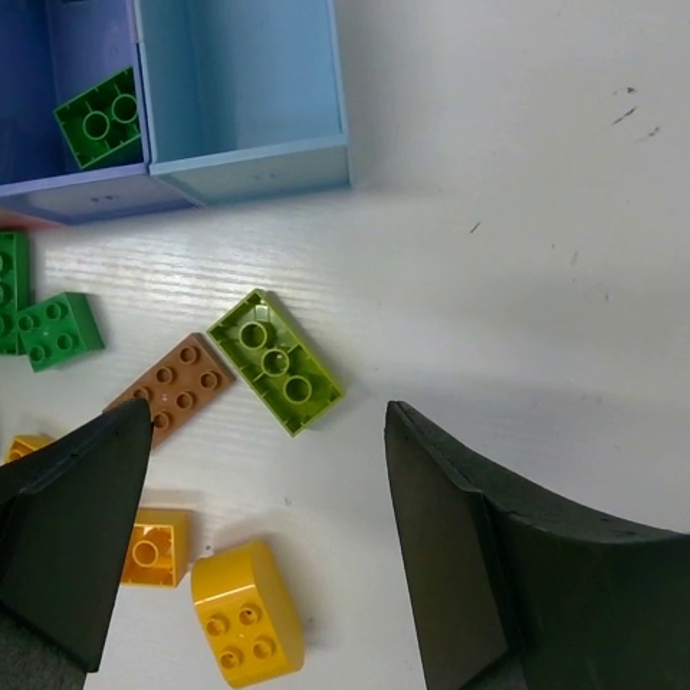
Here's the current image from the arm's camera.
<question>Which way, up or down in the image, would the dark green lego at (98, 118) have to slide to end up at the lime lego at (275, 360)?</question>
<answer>down</answer>
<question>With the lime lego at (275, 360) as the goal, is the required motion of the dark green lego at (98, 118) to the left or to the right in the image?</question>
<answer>right</answer>
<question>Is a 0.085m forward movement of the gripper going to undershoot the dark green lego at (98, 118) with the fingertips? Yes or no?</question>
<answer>yes</answer>
